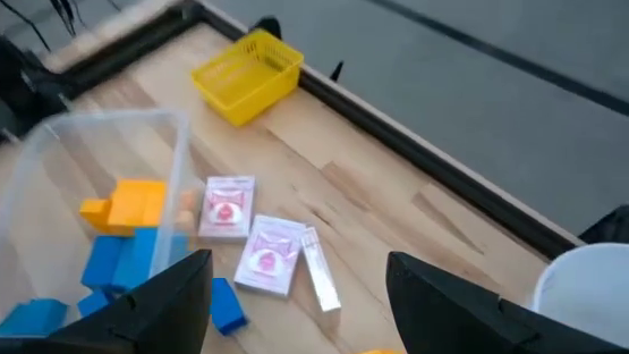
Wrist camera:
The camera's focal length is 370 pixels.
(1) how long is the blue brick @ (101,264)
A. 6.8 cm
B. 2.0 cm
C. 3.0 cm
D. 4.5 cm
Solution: A
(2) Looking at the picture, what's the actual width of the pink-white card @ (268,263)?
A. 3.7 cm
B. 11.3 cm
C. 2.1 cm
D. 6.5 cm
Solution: D
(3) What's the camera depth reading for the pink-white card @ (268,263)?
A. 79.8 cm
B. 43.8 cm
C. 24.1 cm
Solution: B
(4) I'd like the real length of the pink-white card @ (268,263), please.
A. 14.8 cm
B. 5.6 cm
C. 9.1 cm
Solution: C
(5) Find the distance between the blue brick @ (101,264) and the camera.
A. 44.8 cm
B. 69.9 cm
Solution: A
